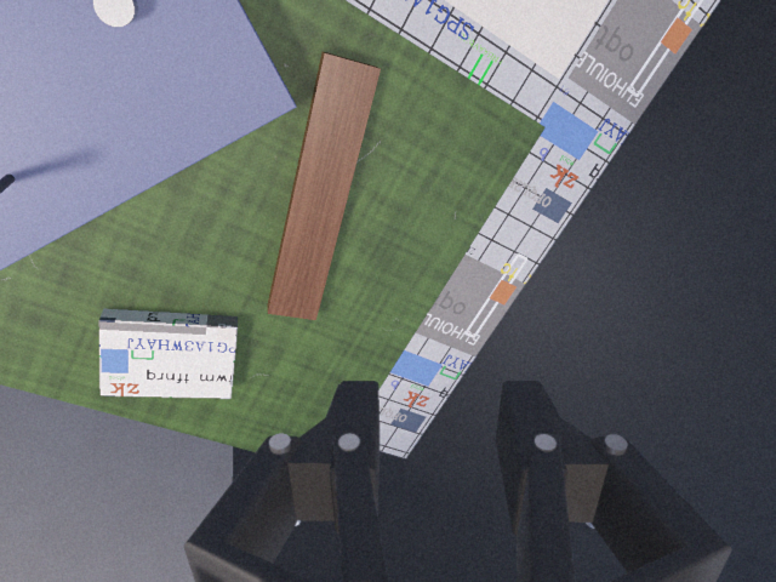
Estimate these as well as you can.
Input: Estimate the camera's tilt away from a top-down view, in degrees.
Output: 30
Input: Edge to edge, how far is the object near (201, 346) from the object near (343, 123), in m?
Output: 0.019
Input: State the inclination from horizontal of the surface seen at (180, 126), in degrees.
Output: 0
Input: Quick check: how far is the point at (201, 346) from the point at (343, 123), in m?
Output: 0.153
